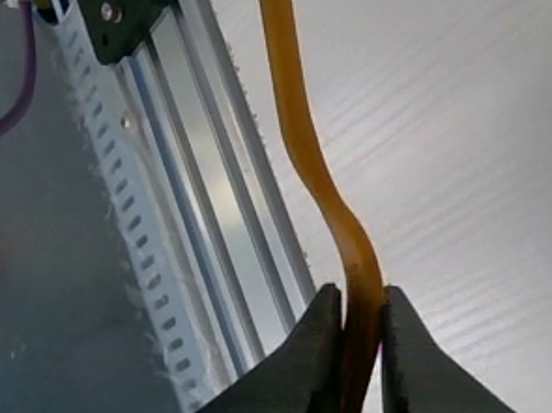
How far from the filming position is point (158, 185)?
1.216 feet

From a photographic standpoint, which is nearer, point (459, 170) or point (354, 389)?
point (354, 389)

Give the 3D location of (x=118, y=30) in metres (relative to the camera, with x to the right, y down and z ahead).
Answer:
(-0.074, -0.084, 0.362)

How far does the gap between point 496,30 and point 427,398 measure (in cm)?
14.6

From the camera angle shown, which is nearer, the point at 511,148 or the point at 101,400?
the point at 511,148

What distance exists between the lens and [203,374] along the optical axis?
36.2 centimetres

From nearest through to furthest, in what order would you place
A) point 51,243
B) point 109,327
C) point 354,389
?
point 354,389 → point 109,327 → point 51,243

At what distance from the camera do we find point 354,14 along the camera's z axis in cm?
24.7

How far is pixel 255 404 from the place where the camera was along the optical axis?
0.09 meters

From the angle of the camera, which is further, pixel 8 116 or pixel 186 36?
pixel 8 116

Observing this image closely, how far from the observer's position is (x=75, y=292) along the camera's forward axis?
47.2cm

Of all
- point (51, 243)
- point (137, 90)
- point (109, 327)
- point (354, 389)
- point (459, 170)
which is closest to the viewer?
point (354, 389)

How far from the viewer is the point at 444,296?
0.766 feet

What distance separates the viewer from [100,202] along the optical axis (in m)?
0.42

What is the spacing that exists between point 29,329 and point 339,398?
468mm

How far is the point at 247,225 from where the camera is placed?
316 millimetres

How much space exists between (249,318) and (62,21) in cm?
21.2

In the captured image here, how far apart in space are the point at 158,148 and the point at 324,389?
0.28 m

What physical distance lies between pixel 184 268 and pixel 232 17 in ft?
0.41

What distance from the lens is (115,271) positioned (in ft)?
1.39

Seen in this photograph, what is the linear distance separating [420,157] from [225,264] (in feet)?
0.42

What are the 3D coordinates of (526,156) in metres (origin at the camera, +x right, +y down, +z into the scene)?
(0.071, -0.014, 0.200)

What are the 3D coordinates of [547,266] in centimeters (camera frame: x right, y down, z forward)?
(7.7, 1.7, 20.0)
